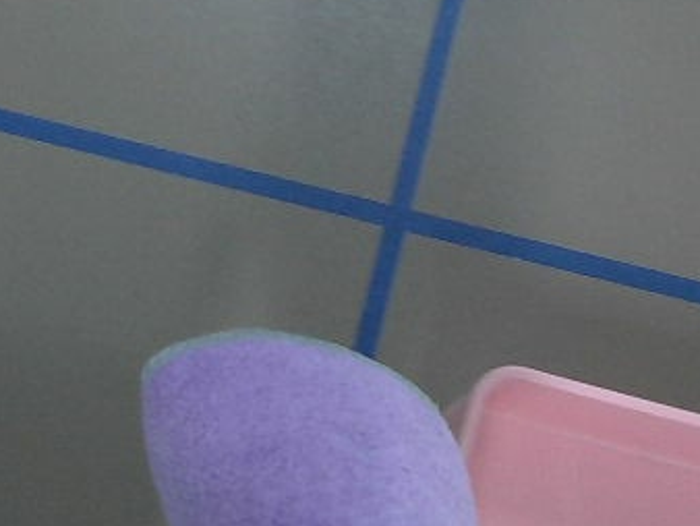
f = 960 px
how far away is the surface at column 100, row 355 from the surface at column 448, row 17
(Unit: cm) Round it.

22

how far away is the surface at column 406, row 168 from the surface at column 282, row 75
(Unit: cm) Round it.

7

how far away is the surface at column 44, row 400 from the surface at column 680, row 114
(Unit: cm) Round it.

31

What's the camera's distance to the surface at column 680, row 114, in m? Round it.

0.45

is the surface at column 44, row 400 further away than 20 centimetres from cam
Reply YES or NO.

YES

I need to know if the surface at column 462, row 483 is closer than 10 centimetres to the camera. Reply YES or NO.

NO

